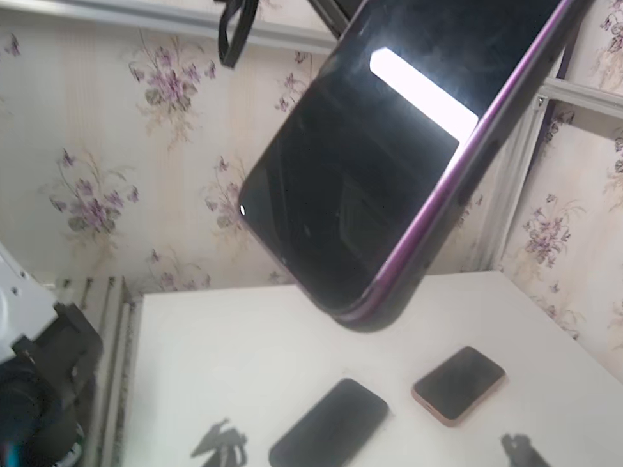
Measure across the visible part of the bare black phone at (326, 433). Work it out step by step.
Real size ≈ 7.1 cm
Edge pixels: (304, 415), (353, 455)
Size in the image = √((353 - 304)² + (455 - 415)²) = 63 px
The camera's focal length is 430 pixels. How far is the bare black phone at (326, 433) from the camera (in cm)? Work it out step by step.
Depth = focal length × real size / size in the image = 430 × 7.1 / 63 = 48.5 cm
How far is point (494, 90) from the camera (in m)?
0.110
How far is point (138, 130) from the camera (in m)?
0.631
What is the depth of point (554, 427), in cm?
58.2
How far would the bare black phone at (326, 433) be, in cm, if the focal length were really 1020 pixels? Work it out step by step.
Depth = focal length × real size / size in the image = 1020 × 7.1 / 63 = 115.0 cm
